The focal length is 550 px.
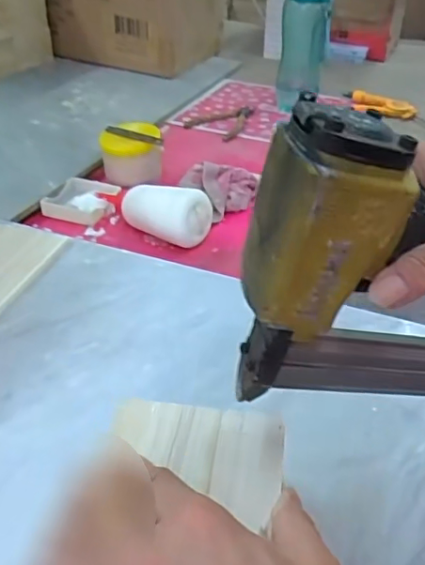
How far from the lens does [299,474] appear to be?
1.233 feet

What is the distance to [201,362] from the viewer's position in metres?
0.465

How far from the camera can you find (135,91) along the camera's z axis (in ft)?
3.339

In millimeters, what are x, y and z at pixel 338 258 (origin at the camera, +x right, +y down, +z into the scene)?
(56, -11, 243)

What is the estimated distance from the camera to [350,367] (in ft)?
1.031

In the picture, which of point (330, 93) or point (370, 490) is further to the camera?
point (330, 93)

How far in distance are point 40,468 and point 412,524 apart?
0.787 ft

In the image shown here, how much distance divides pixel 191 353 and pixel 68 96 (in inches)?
27.10

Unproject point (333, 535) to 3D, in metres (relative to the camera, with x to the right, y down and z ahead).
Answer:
(0.074, 0.154, 0.343)

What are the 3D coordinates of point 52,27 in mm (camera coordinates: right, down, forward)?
(-324, -520, 1122)

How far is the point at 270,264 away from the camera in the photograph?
250 mm

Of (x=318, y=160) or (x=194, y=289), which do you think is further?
(x=194, y=289)

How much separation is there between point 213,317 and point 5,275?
0.676ft

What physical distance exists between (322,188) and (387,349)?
138 mm

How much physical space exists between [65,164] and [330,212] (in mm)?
592

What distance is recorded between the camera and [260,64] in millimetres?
1271

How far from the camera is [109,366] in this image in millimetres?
460

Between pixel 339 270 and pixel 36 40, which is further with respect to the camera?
pixel 36 40

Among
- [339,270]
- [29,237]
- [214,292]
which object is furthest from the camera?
[29,237]

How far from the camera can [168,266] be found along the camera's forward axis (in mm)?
567

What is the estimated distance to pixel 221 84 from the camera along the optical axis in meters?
1.104

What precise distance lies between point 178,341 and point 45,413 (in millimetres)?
120

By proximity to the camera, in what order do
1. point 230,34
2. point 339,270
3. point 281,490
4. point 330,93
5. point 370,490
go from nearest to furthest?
point 339,270 → point 281,490 → point 370,490 → point 330,93 → point 230,34
